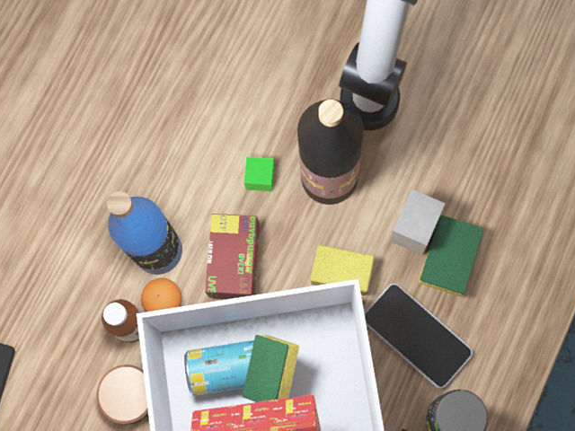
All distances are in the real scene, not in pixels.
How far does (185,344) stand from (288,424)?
0.254 meters

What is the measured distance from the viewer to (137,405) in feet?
4.773

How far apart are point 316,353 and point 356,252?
6.33 inches

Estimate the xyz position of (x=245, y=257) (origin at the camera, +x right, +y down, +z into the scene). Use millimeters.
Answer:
(-61, 61, 1468)

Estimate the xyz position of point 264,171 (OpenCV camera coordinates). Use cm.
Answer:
(-3.5, -6.6, 152.2)

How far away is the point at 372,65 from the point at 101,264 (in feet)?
1.687

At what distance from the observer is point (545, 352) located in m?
1.486

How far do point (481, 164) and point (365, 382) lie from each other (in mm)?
381

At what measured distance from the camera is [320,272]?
1485 millimetres

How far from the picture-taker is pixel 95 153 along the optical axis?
5.189 feet

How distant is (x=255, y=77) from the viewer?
160.1 centimetres

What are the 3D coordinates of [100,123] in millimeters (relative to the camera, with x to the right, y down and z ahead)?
(-296, -146, 1593)

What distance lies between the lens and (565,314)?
1.498 meters

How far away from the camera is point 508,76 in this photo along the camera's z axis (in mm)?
1587

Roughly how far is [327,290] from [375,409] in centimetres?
17.0

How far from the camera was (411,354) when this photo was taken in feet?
4.870

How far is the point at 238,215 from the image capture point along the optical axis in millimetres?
1482

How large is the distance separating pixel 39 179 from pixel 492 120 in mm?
714
